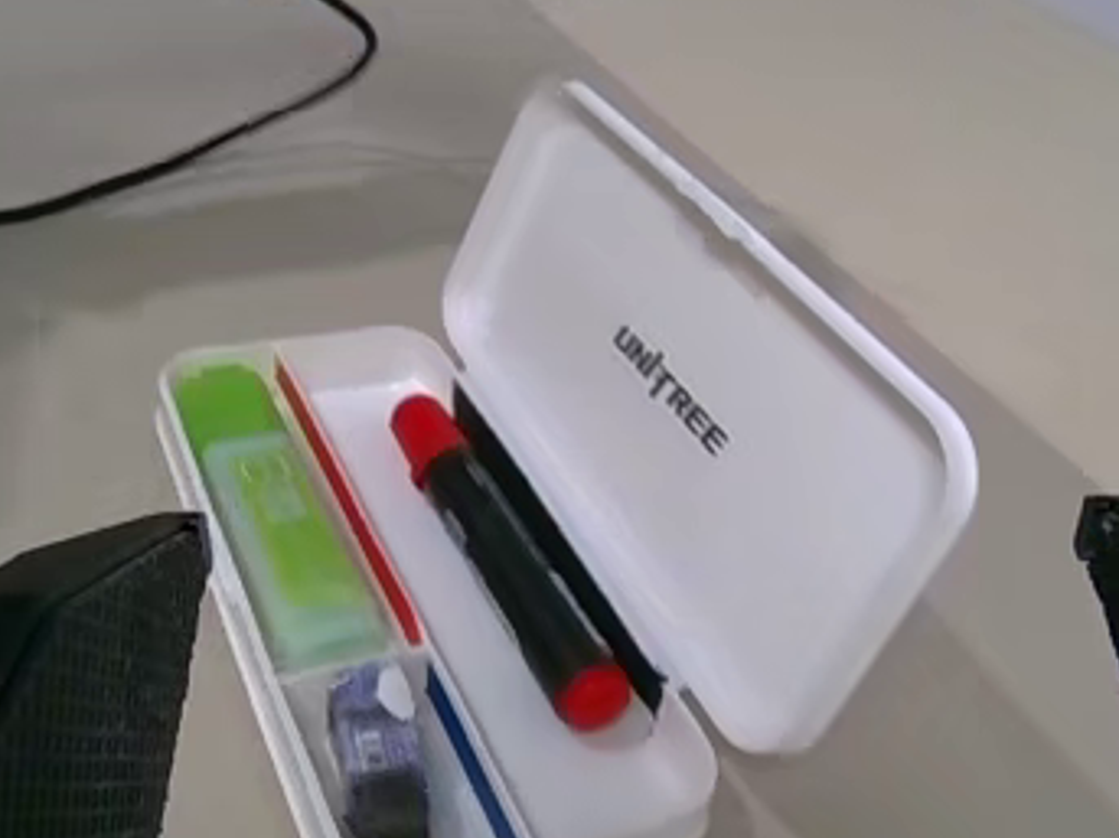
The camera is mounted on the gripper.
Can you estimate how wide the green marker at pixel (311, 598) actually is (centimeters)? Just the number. 2.4
